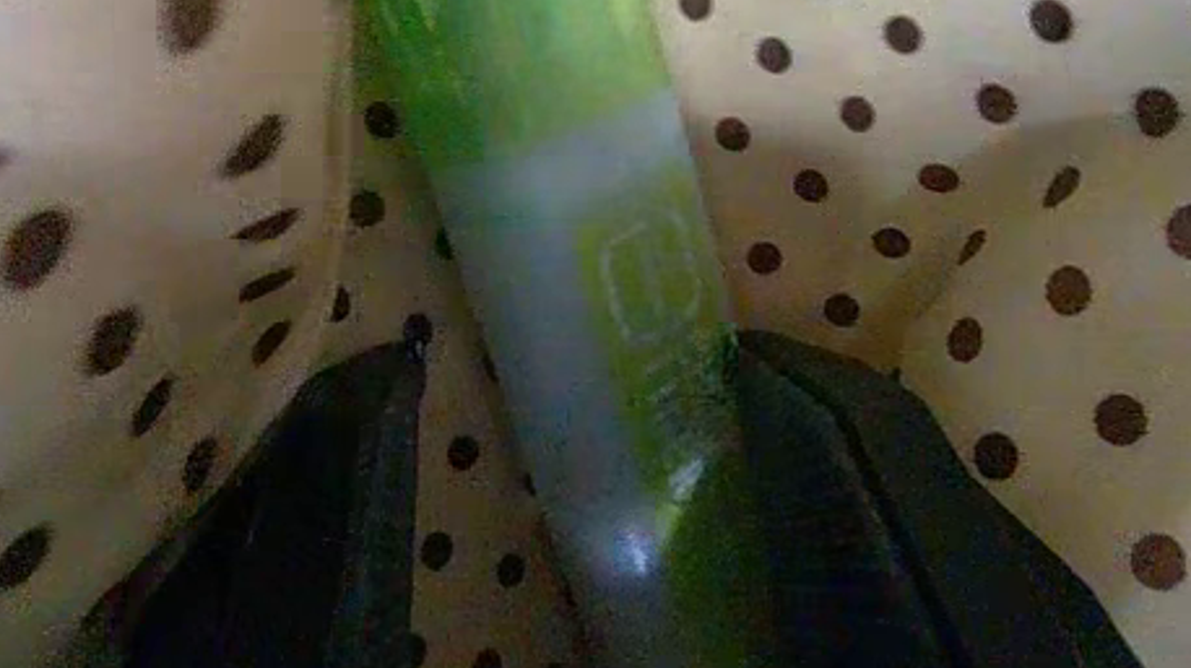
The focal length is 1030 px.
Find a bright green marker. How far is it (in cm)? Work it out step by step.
Position in the image: (531, 180)
Opposite edges: (472, 308), (713, 242)
Apparent size = sqrt((713 - 472)**2 + (308 - 242)**2) = 250 px
Real size ~ 2.3 cm
Distance from the camera = focal length * real size / apparent size = 1030 * 2.3 / 250 = 9.5 cm
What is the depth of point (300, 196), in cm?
7.2
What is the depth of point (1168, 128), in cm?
8.6
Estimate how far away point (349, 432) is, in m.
0.08
